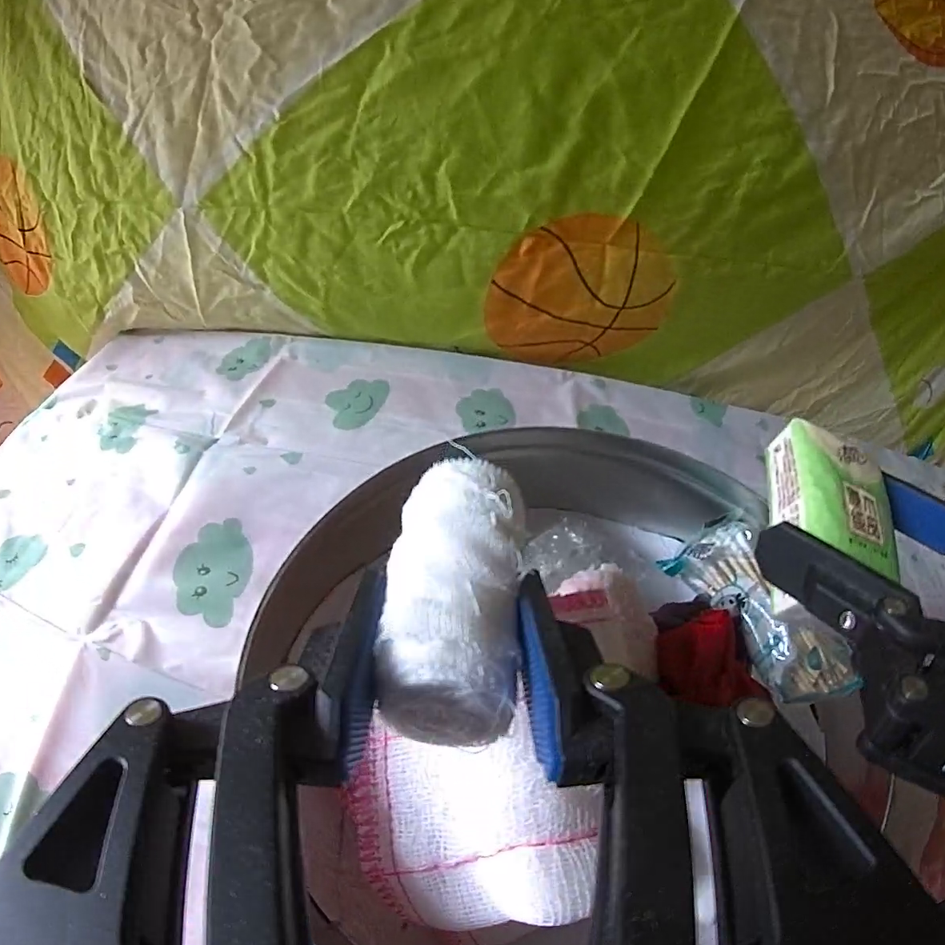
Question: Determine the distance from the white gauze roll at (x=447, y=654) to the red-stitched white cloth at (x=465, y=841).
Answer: 0.068 m.

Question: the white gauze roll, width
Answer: 0.029 m.

